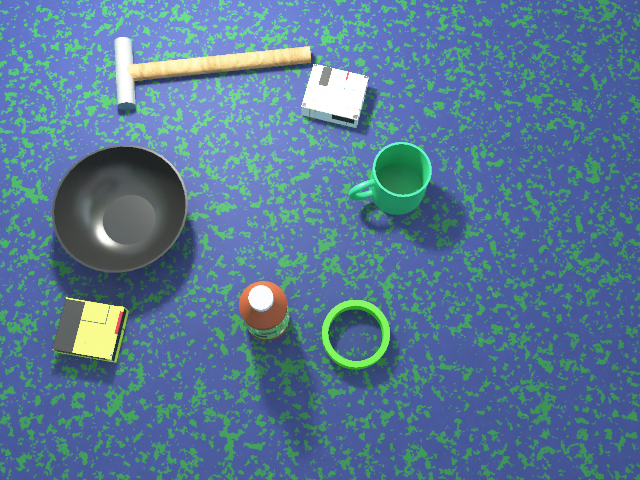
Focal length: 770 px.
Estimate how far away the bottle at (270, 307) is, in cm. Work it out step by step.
Real span: about 5.9 cm
Edge pixels: (244, 321), (286, 300)
Span in pixels = sqrt((286 - 244)^2 + (321 - 300)^2) = 47 px
Depth = focal length * real span / span in pixels = 770 * 5.9 / 47 = 96.7 cm
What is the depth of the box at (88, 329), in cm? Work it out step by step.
Real span: about 8.6 cm
Edge pixels: (59, 324), (122, 335)
Span in pixels = sqrt((122 - 59)^2 + (335 - 324)^2) = 64 px
Depth = focal length * real span / span in pixels = 770 * 8.6 / 64 = 103.5 cm
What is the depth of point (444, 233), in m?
1.112
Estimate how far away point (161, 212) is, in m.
1.112
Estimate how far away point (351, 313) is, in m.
1.077
